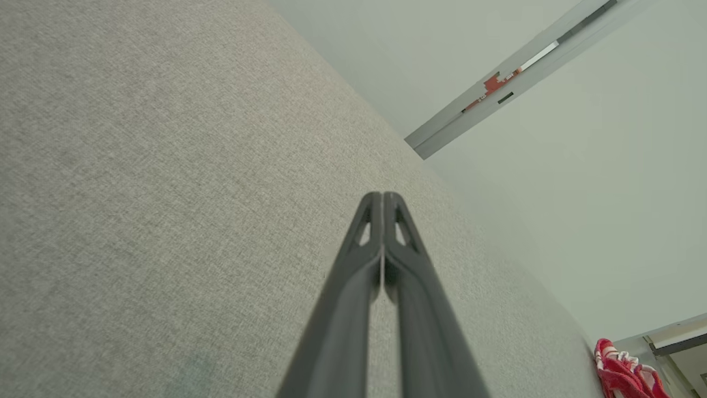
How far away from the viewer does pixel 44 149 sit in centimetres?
16.0

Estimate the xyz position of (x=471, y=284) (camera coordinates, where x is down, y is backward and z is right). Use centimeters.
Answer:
(9.5, -36.7, 13.1)

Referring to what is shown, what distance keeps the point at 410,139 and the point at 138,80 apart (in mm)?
653

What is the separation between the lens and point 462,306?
0.33 metres

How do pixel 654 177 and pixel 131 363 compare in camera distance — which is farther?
pixel 654 177

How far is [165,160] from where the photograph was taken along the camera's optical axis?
0.20 meters

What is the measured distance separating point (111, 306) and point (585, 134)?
84.9 centimetres

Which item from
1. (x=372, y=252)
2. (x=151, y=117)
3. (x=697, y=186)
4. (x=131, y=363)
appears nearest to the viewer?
(x=372, y=252)

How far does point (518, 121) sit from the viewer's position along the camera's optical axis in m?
0.71

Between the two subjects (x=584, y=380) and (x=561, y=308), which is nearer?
(x=584, y=380)

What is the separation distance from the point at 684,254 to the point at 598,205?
306 mm

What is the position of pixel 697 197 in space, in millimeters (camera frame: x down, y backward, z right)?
(-2, -729, 821)

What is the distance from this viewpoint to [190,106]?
0.23 metres

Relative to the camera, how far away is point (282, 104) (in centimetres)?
29.8

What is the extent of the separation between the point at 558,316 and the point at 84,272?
635 millimetres

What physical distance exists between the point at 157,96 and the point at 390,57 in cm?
57.0

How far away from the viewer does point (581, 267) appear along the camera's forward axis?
92.7cm

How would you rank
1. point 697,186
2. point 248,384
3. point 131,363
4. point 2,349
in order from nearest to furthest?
point 2,349 < point 131,363 < point 248,384 < point 697,186

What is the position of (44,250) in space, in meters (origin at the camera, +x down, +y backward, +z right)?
(0.022, -0.144, -0.132)

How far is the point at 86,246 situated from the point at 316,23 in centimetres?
65.7

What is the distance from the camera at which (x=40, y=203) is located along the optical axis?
15.0 centimetres

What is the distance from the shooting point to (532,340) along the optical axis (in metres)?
0.41

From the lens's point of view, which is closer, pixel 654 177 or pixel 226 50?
pixel 226 50
